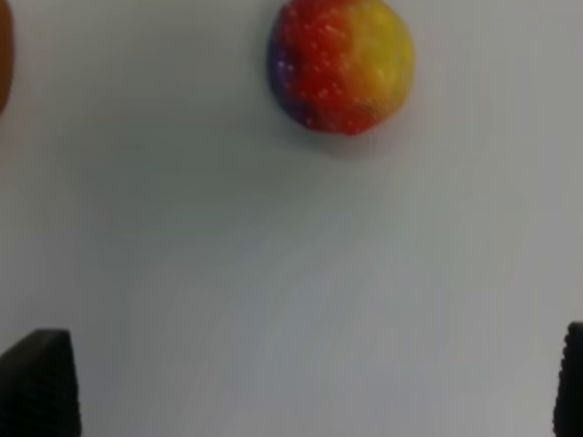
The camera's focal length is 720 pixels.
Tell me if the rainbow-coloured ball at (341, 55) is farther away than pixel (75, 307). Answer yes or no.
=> no
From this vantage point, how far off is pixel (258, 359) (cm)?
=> 33.7
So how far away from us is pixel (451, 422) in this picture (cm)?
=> 32.1
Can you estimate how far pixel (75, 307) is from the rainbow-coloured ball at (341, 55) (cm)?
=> 17.4
